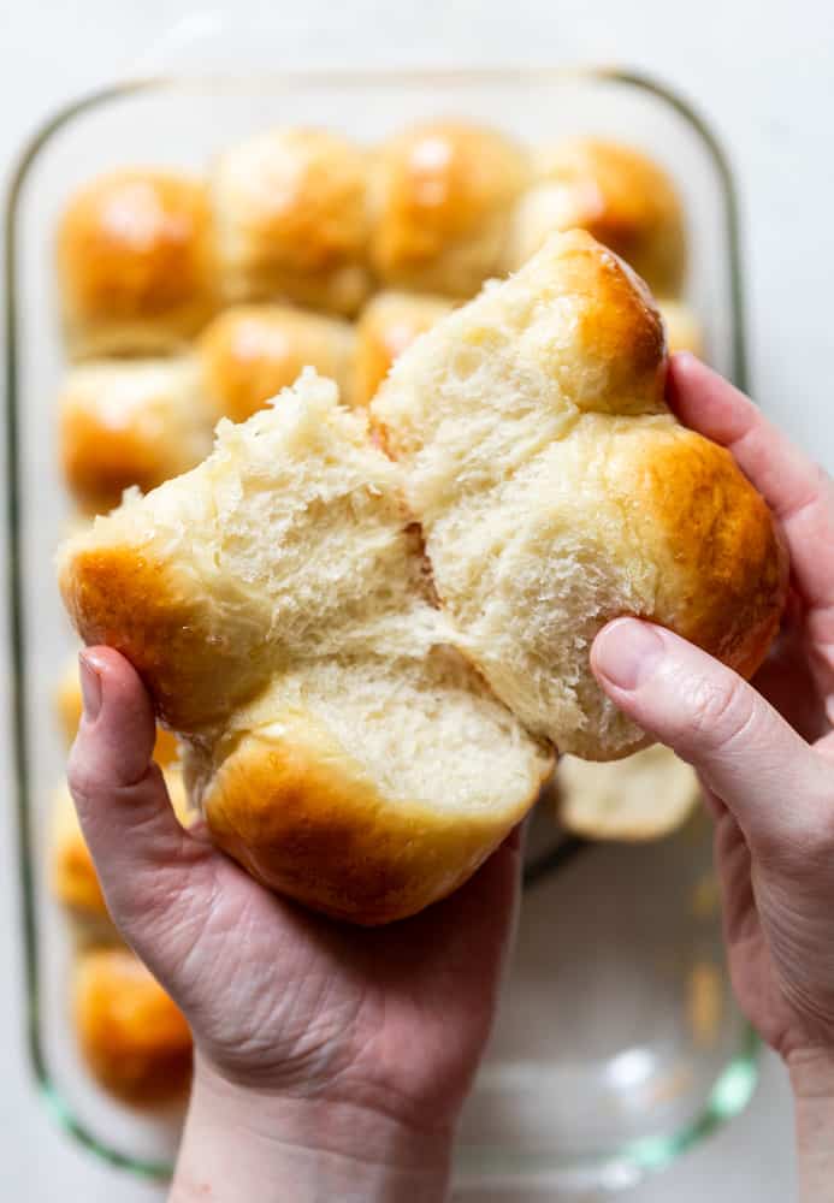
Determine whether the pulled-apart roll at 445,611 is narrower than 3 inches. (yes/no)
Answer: no
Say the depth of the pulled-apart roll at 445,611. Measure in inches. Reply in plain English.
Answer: I'd say 16.4 inches.
